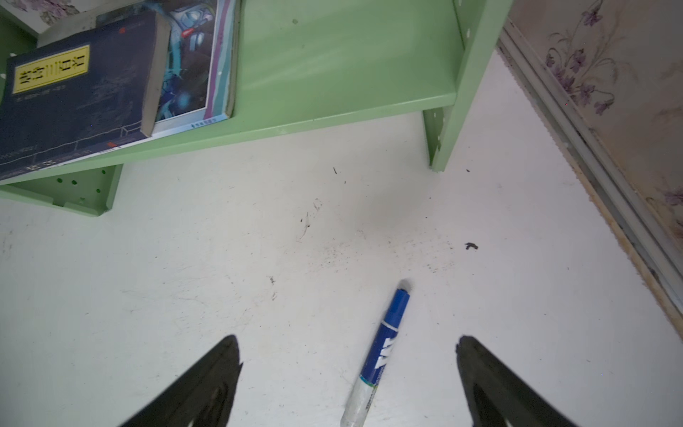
**how should u move the fingers to reach the navy book (side, height, depth)
In centimeters, please.**
24.5 centimeters left; 7.0 centimeters up; 18.2 centimeters forward.

